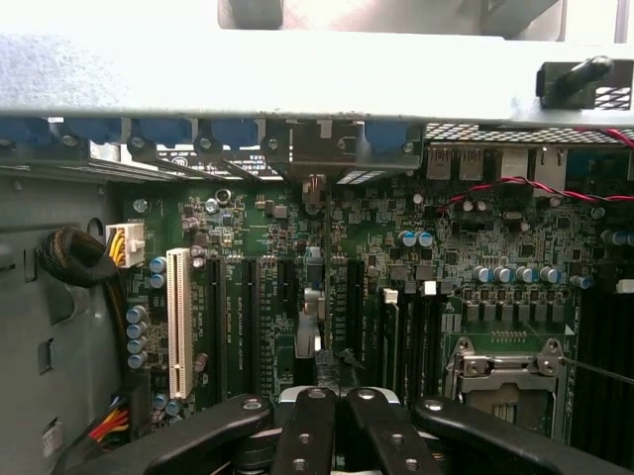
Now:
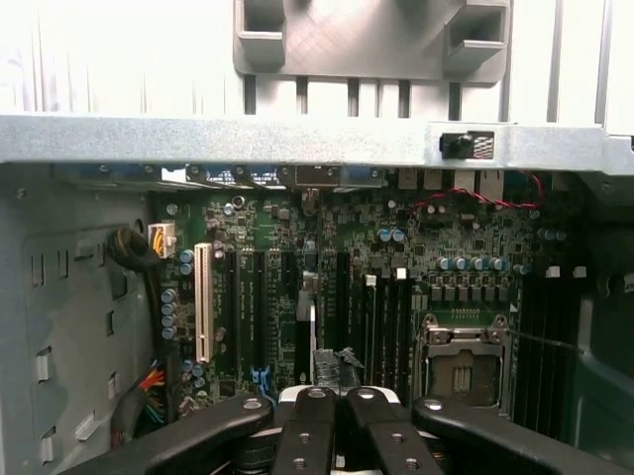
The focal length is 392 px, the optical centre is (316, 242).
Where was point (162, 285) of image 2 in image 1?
[129, 301]
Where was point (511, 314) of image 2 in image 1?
[567, 338]
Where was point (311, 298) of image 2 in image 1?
[315, 323]
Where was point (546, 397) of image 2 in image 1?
[610, 442]
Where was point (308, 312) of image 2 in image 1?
[310, 343]
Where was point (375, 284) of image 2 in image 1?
[397, 301]
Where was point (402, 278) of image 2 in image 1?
[431, 293]
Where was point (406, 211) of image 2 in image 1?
[437, 208]
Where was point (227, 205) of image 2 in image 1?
[209, 200]
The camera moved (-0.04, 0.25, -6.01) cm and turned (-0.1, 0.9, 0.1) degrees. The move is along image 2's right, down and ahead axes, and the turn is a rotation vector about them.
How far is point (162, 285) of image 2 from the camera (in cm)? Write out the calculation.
Match in image 1: (129, 301)
Lens distortion: small
Without the rotation = (129, 301) rotated by (0.1, -0.9, -0.1) degrees = (122, 301)
Shift in x = 122 - 162 = -40 px
Pixels from centre = 122 - 316 = -194 px
Depth = (focal length × move right - pixels from centre × move ahead) / shift = (392 × (-0.04) - (-194) × (-6.01)) / (-40) = (-15.68 - 1165.94) / (-40) = -1181.62 / (-40) = 29.5 cm
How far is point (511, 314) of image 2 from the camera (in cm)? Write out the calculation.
Match in image 1: (567, 338)
Lens distortion: small
Without the rotation = (567, 338) rotated by (0.1, -0.9, -0.1) degrees = (558, 336)
Shift in x = 558 - 511 = 47 px
Pixels from centre = 558 - 316 = 242 px
Depth = (focal length × move right - pixels from centre × move ahead) / shift = (392 × (-0.04) - 242 × (-6.01)) / 47 = (-15.68 - (-1454.42)) / 47 = 1438.74 / 47 = 30.6 cm
